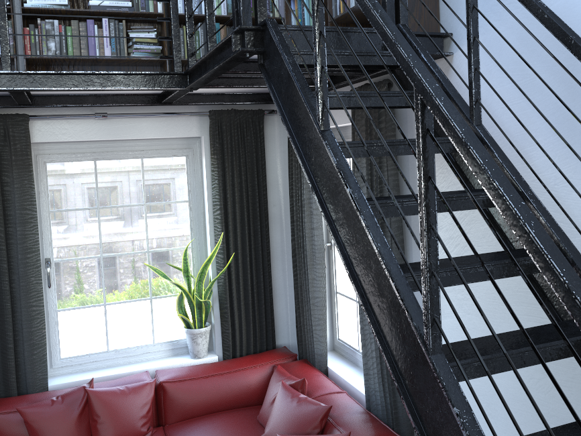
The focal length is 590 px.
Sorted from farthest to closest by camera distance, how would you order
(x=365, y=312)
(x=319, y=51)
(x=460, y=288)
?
(x=460, y=288), (x=319, y=51), (x=365, y=312)

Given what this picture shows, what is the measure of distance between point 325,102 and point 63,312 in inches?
122

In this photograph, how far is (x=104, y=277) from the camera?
426 centimetres

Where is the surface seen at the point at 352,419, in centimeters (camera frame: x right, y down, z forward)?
(33, 108, 323)

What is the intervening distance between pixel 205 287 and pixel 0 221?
1.48 metres

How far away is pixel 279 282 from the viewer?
180 inches

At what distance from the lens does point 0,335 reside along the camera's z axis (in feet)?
12.5

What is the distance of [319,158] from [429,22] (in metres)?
1.12

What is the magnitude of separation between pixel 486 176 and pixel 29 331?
11.6ft

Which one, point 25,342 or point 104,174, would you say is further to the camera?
point 104,174

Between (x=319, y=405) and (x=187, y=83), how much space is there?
6.27 ft

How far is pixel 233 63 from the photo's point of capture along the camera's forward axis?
2469 millimetres

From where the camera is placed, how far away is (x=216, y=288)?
4394 millimetres

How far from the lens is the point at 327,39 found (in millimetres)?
2287

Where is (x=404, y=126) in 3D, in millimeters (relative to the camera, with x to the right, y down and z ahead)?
(571, -457, 2937)

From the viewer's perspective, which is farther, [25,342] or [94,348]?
[94,348]

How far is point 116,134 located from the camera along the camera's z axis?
406 centimetres

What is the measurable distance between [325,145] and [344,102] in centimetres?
35

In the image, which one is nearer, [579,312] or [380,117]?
[579,312]

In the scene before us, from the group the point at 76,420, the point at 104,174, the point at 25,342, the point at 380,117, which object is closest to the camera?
the point at 380,117

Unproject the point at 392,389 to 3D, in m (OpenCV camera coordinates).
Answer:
(0.52, 0.88, 3.09)

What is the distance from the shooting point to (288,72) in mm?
2019

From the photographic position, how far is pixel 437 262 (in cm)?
131
